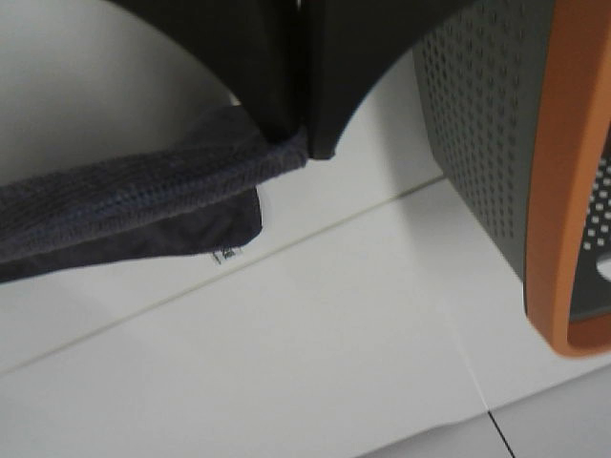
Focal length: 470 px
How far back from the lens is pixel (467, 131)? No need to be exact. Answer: 27 centimetres
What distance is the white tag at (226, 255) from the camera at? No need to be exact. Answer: 43 centimetres
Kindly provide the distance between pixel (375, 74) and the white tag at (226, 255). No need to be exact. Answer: 36 centimetres
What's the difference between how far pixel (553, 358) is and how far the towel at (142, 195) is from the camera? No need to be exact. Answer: 65 centimetres
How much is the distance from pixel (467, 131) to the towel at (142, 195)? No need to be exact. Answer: 22 centimetres
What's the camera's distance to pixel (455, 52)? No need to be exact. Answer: 25 centimetres
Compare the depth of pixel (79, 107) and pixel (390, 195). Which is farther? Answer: Pixel (390, 195)
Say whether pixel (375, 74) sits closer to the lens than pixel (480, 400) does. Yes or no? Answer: Yes
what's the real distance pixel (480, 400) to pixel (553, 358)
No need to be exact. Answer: 14 centimetres
